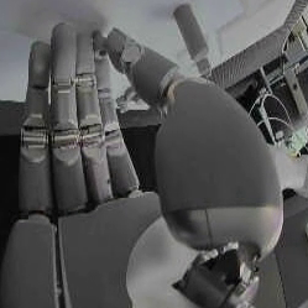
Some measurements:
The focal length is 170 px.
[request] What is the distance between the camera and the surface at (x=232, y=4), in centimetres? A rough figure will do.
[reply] Somewhere near 14 centimetres.
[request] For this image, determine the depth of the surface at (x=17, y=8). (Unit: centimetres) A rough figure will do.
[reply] Its depth is about 6 centimetres.
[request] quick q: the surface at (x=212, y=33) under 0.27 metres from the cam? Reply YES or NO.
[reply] YES.
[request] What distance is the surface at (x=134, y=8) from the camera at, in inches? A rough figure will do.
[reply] Around 4 inches.
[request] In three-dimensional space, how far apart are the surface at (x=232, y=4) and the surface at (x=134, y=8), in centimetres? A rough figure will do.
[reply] ~12 centimetres
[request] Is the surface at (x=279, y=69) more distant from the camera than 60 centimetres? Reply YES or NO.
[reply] YES.
